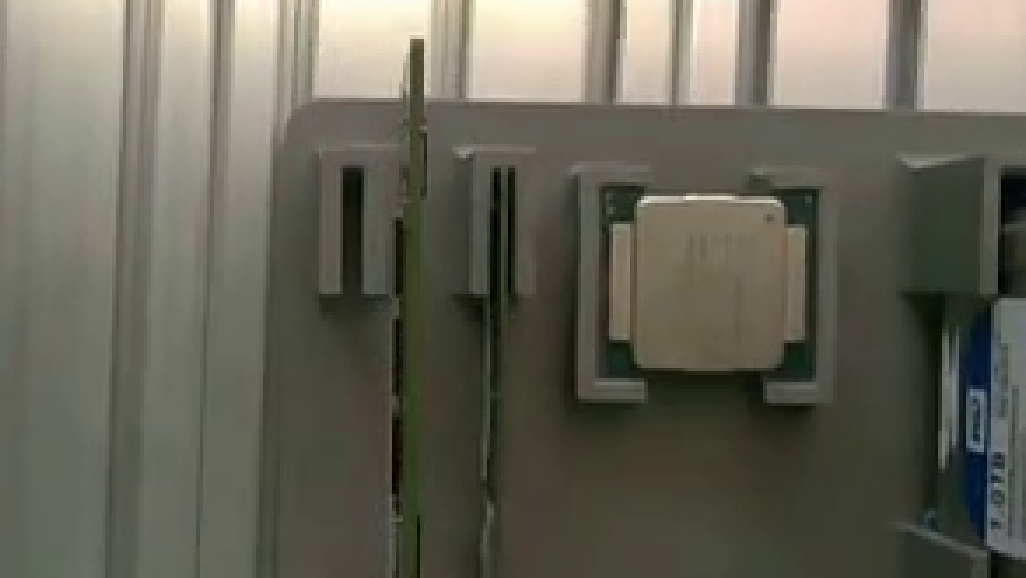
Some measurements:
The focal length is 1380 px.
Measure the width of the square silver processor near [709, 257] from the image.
4.0 centimetres
